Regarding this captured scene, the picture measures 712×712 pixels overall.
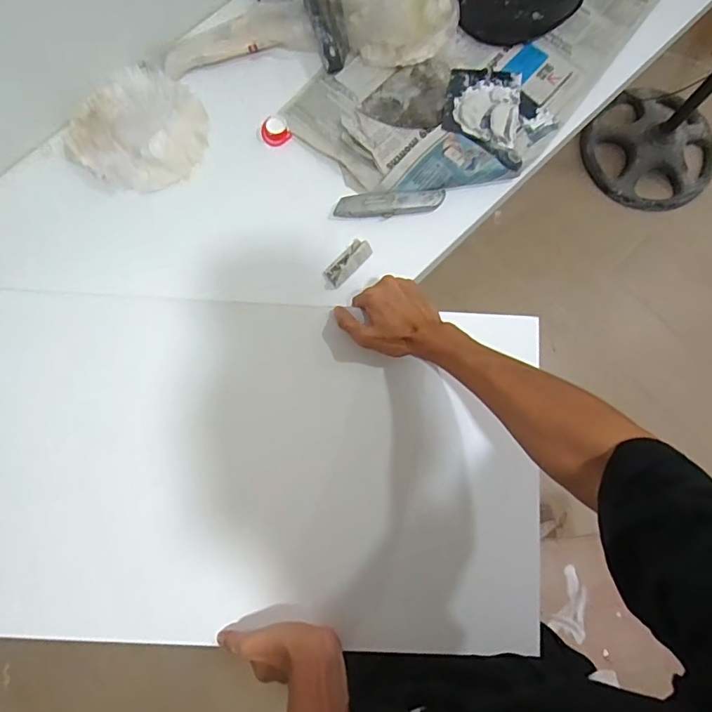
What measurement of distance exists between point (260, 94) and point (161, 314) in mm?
347

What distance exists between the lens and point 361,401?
23.41 inches

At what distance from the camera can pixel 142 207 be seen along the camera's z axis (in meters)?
0.671

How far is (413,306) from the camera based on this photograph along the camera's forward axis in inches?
21.91

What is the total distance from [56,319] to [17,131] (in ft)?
1.958

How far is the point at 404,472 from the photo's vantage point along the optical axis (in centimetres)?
57.6

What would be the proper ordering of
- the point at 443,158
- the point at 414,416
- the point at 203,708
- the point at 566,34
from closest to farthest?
the point at 414,416 < the point at 443,158 < the point at 566,34 < the point at 203,708

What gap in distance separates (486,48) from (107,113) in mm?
548

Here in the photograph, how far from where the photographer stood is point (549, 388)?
0.430m

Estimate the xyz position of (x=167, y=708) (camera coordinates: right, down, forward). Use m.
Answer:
(-0.516, 0.965, 1.346)

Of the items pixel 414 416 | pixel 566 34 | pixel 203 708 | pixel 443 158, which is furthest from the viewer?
pixel 203 708

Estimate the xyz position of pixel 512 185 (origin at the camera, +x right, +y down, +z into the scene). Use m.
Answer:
(0.214, -0.234, 0.675)

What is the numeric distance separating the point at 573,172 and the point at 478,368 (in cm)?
128.1

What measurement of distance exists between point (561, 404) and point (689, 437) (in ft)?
4.096

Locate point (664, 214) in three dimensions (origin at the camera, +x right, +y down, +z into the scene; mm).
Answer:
(921, -422, 1469)

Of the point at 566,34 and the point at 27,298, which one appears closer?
the point at 27,298

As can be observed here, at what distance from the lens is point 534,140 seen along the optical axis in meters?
0.683

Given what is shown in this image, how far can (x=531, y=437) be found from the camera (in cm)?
43.3

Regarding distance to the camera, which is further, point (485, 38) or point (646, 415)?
point (646, 415)

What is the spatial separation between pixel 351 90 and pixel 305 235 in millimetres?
224

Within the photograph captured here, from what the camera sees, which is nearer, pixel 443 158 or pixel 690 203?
pixel 443 158

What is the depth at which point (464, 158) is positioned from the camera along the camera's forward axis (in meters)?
0.647

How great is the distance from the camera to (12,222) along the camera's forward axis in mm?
651
